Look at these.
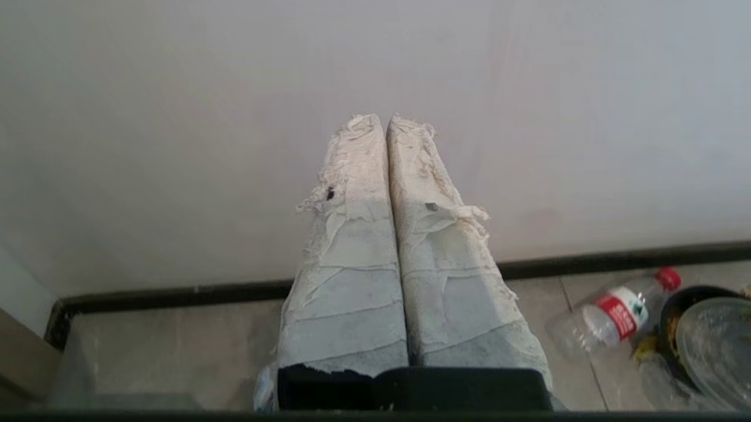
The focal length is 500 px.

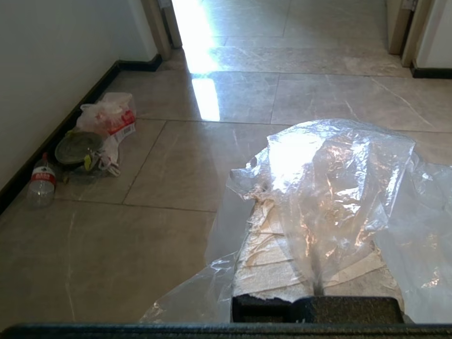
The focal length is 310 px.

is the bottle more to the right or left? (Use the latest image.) Left
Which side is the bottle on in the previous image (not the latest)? Right
